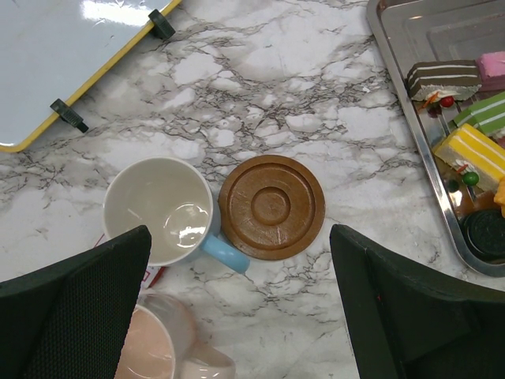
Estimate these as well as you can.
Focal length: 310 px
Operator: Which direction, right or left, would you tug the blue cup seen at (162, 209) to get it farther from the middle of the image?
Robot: left
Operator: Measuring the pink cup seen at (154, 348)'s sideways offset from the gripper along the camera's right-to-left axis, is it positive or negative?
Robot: positive
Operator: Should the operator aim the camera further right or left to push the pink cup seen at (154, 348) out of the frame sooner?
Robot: right
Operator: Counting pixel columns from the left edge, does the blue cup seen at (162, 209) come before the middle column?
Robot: yes
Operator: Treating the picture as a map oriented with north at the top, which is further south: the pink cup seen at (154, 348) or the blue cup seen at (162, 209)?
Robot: the pink cup
